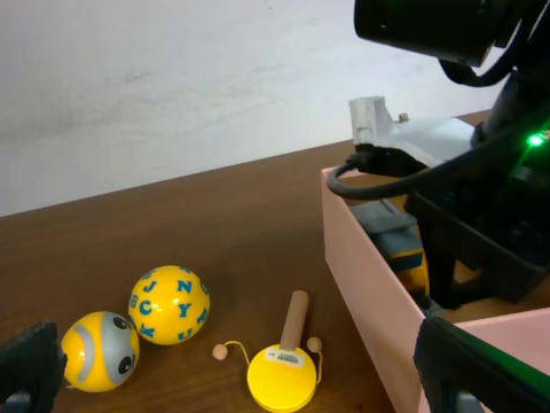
Judging by the image, how wide do you think the ball at pixel 169,298 is?
Answer:
~6.2 cm
